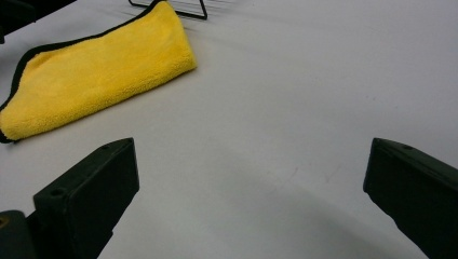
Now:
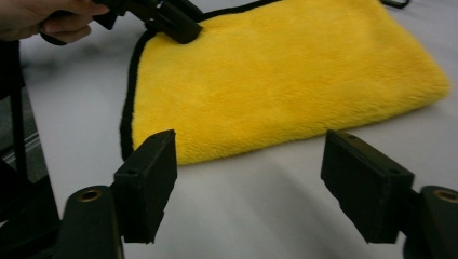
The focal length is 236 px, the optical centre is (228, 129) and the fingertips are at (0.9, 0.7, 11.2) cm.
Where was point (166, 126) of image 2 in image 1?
[24, 109]
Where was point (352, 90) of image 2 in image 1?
[143, 68]
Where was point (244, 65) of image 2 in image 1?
[90, 67]
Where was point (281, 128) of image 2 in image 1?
[98, 97]
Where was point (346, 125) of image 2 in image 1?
[139, 89]
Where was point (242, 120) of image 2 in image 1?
[76, 97]
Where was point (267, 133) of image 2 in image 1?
[89, 101]
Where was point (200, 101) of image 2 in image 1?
[55, 93]
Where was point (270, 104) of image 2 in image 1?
[96, 85]
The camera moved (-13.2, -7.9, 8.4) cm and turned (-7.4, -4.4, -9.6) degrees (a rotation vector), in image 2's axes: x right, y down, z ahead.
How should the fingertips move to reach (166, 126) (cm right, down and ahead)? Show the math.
In image 1: (24, 109)
Lens distortion: small
Without the rotation = (24, 109) rotated by (7.4, 4.4, 9.6) degrees = (57, 49)
Shift in x = 57 − 166 = -109 px
Pixels from centre = 57 − 228 = -171 px
Depth = (focal length × move right − pixels from centre × move ahead) / shift = (236 × (-13.2) − (-171) × 8.4) / (-109) = (-3115.2 − (-1436.4)) / (-109) = -1678.8 / (-109) = 15.4 cm
Right of the camera = (x − centre x) × depth / focal length = (166 − 228) × 15.4 / 236 = -4.0 cm
Down from the camera = (y − centre y) × depth / focal length = (126 − 129) × 15.4 / 236 = -0.2 cm
From the fingertips = (right, down, depth) − fingertips = (-4.0, -0.2, 15.4) − (0.9, 0.7, 11.2) = (-4.9, -0.9, 4.2) cm
Between the fingers? no
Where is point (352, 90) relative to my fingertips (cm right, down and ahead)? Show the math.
In image 1: (143, 68)
Lens distortion: small
Without the rotation = (143, 68) rotated by (7.4, 4.4, 9.6) degrees = (174, 24)
Shift in x = 174 − 352 = -178 px
Pixels from centre = 174 − 228 = -54 px
Depth = (focal length × move right − pixels from centre × move ahead) / shift = (236 × (-13.2) − (-54) × 8.4) / (-178) = (-3115.2 − (-453.6)) / (-178) = -2661.6 / (-178) = 15.0 cm
Right of the camera = (x − centre x) × depth / focal length = (352 − 228) × 15.0 / 236 = 7.9 cm
Down from the camera = (y − centre y) × depth / focal length = (90 − 129) × 15.0 / 236 = -2.5 cm
From the fingertips = (right, down, depth) − fingertips = (7.9, -2.5, 15.0) − (0.9, 0.7, 11.2) = (7.0, -3.2, 3.8) cm
Between the fingers? no
